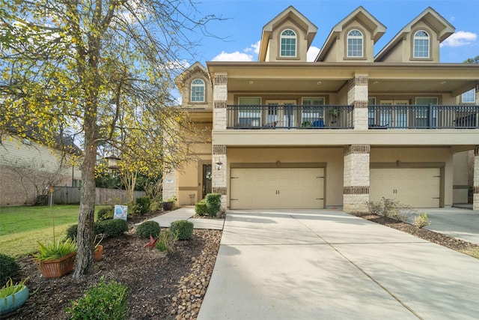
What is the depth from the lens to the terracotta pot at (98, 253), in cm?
418.8
